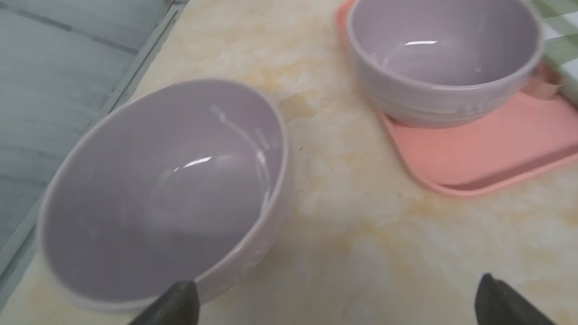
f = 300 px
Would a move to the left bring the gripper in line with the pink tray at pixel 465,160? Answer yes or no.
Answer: no
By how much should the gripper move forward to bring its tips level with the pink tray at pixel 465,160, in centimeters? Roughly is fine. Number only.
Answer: 9
